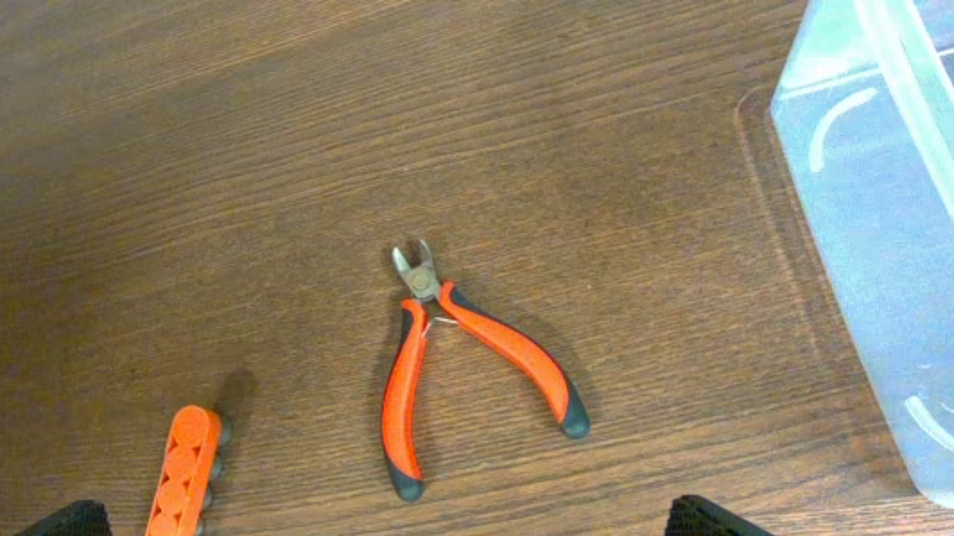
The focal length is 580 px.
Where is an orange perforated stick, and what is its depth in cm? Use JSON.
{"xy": [198, 436], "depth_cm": 25.2}
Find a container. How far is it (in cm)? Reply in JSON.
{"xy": [867, 108], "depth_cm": 15.8}
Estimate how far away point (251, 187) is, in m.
0.309
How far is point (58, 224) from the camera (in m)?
0.346
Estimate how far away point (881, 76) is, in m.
0.148
